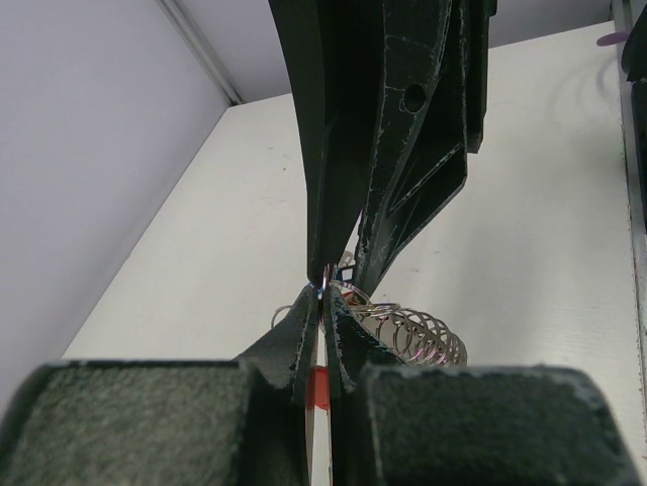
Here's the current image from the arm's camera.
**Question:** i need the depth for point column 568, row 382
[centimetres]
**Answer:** 3.4 centimetres

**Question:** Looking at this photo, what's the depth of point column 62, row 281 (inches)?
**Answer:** 24.1 inches

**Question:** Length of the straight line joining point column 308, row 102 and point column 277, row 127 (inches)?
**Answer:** 23.6 inches

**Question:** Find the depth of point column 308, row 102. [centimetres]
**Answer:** 15.7 centimetres

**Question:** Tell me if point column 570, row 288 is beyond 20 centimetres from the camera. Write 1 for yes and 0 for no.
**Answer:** 1

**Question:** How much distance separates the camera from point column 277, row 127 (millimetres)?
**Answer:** 729 millimetres

